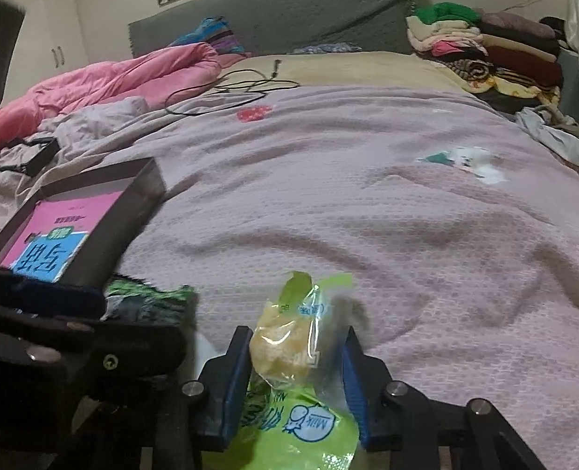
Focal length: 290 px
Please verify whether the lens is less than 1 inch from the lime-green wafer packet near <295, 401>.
No.
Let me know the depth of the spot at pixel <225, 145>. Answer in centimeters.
Estimated at 30 centimeters.
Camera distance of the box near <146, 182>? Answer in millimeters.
228 millimeters from the camera.
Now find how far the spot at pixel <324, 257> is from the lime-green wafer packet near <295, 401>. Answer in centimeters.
I'd say 8 centimeters.
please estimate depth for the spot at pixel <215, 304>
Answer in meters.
0.14 meters or so.
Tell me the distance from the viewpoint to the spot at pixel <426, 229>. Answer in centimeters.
About 14 centimeters from the camera.
